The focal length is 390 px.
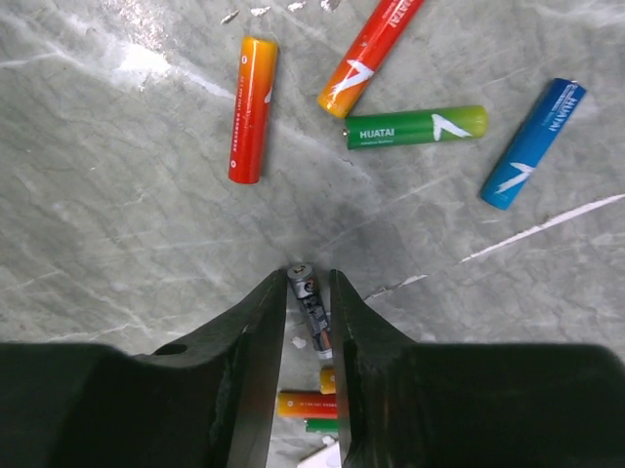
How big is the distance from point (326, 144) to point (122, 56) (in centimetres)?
6.7

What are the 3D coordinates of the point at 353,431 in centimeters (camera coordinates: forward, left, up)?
(6.2, -0.5, -3.2)

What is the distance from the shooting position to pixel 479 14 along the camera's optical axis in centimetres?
11.1

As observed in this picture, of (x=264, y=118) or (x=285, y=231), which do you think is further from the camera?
(x=285, y=231)

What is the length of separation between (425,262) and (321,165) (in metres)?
0.057

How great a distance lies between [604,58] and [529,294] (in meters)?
0.089

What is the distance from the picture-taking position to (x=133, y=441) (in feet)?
0.136

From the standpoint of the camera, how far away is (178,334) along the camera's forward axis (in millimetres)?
164

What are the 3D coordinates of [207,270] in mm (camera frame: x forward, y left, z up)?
(149, 44, -15)

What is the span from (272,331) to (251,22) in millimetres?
93

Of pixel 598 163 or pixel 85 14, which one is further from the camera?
pixel 598 163

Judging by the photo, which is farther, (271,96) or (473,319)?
(473,319)

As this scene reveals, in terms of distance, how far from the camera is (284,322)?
155 mm

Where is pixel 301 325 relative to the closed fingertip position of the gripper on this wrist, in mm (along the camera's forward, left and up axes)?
(14, 2, -21)

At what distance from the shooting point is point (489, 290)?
0.513 ft

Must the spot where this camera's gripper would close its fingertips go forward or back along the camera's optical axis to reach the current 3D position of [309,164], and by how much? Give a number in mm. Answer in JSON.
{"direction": "back", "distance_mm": 18}

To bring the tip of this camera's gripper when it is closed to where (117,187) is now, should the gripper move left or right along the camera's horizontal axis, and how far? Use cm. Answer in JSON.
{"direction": "left", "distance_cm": 6.5}

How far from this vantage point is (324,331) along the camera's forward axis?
154mm

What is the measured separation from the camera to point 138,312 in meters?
0.158

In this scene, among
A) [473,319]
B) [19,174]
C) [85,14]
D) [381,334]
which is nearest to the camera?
[381,334]

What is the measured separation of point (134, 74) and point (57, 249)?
0.075m

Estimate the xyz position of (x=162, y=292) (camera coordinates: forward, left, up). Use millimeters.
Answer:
(154, 63, -24)

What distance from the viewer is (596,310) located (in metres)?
0.163

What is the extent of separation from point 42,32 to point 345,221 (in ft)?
0.360

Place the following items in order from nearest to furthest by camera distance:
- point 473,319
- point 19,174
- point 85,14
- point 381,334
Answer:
1. point 381,334
2. point 85,14
3. point 19,174
4. point 473,319

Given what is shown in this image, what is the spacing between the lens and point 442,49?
115mm

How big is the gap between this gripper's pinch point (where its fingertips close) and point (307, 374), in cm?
5.5
